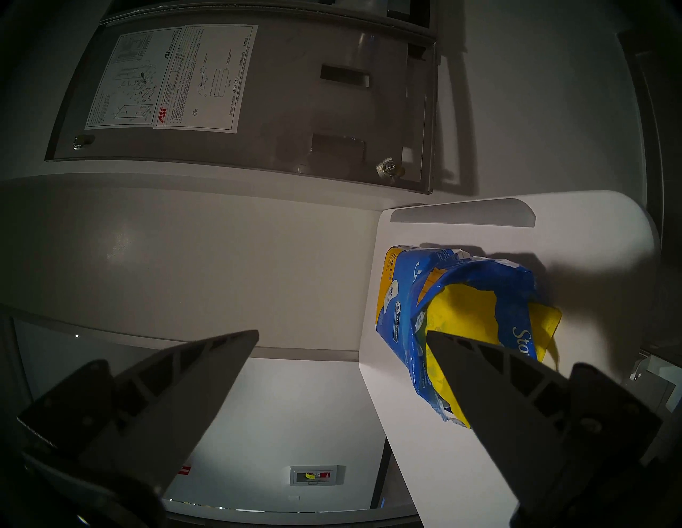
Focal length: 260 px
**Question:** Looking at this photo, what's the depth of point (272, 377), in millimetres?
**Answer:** ~2320 millimetres

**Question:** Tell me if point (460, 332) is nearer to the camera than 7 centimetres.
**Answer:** no

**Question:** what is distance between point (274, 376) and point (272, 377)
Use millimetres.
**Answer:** ~17 millimetres

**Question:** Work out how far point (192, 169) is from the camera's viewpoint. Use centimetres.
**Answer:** ~38.2 centimetres

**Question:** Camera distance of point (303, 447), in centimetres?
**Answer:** ~244.7 centimetres

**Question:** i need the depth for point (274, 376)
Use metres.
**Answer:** ~2.322 metres

